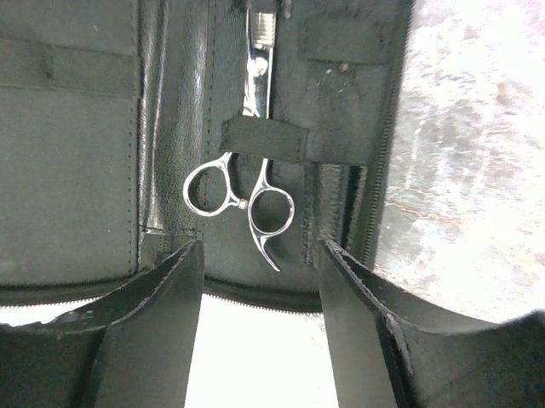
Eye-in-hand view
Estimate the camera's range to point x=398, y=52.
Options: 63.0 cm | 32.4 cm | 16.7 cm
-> 16.7 cm
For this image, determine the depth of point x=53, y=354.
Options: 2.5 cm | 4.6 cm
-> 4.6 cm
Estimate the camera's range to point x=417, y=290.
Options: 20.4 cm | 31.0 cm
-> 20.4 cm
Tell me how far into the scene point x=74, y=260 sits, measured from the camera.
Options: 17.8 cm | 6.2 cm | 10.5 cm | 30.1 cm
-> 17.8 cm
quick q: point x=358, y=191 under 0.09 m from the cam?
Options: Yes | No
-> No
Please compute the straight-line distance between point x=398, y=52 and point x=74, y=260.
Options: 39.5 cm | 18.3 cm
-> 18.3 cm
